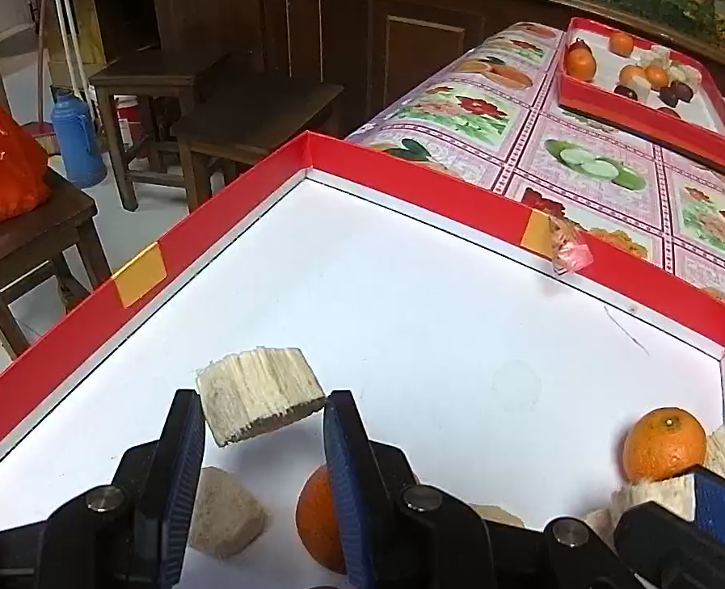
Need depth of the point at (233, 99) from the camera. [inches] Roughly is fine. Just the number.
43
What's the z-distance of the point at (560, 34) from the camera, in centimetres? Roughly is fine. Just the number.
61
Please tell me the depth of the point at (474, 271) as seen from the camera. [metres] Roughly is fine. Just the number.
0.23
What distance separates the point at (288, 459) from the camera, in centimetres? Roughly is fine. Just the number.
16
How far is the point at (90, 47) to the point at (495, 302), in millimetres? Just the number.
2028
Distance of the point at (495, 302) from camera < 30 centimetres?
Yes
